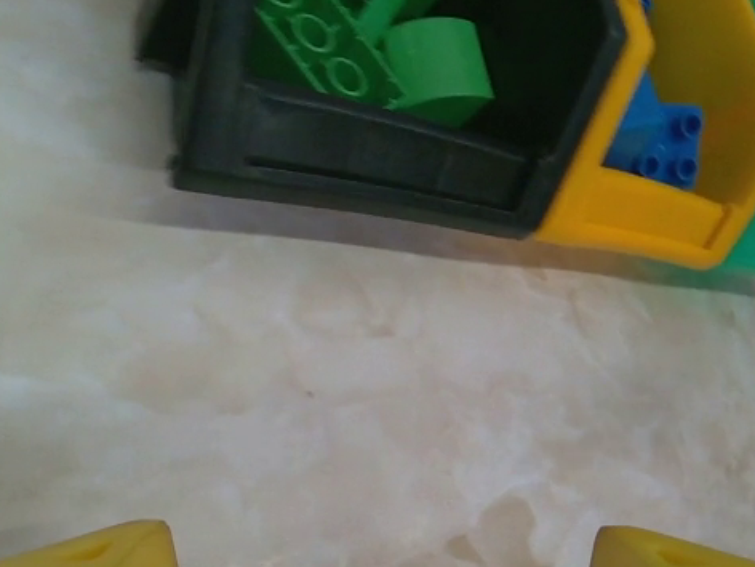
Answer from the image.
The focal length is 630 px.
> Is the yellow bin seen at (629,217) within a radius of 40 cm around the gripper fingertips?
yes
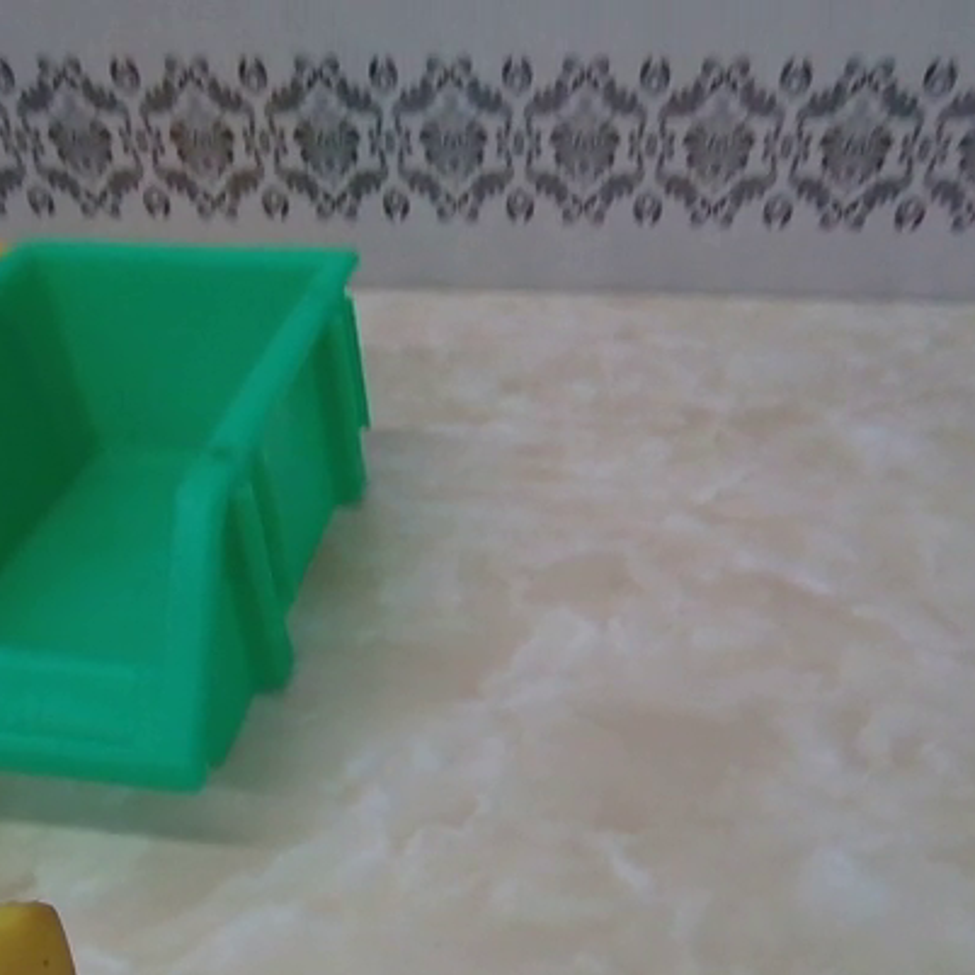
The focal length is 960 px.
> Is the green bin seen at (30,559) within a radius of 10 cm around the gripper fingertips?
no
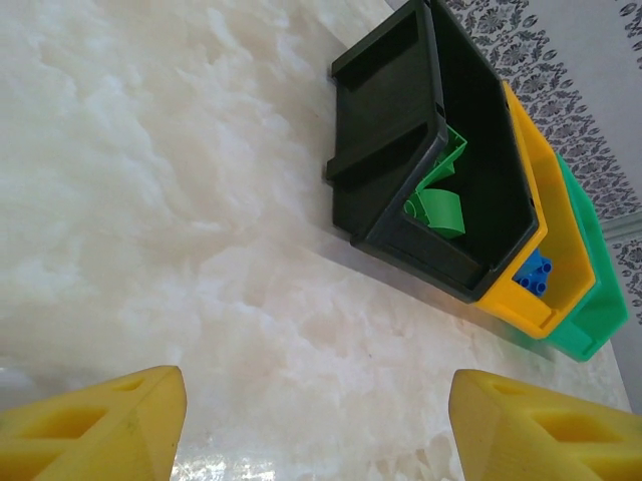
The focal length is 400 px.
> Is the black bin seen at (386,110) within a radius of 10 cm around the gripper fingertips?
no
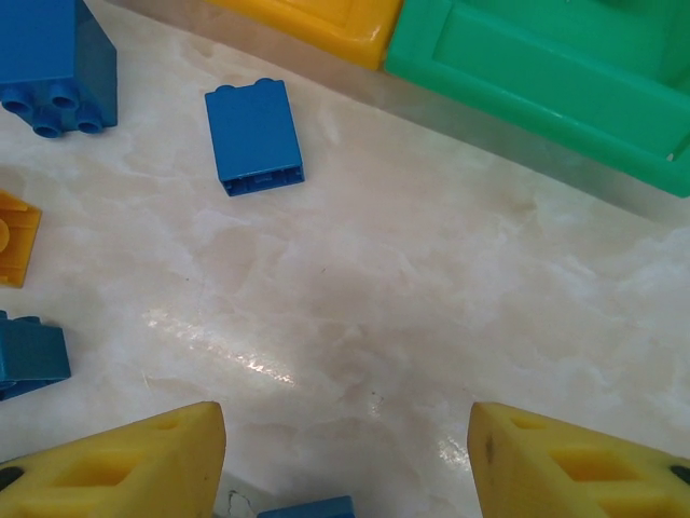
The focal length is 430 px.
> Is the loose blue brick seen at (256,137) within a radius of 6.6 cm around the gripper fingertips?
no
